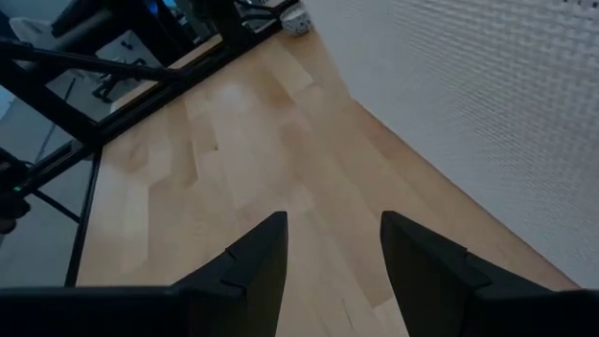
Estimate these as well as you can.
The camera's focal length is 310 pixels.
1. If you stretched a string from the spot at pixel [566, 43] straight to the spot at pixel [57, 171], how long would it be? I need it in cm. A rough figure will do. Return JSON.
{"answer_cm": 81}
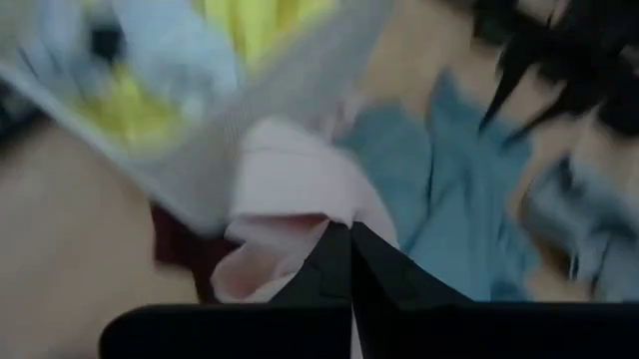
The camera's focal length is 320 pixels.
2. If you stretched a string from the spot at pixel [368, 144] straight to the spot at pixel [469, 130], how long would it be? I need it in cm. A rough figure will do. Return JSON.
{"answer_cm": 18}
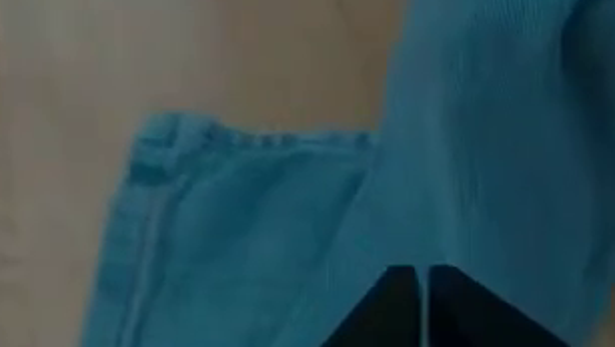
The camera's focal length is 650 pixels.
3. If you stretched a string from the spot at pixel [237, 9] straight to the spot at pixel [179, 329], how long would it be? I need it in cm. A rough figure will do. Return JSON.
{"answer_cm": 12}
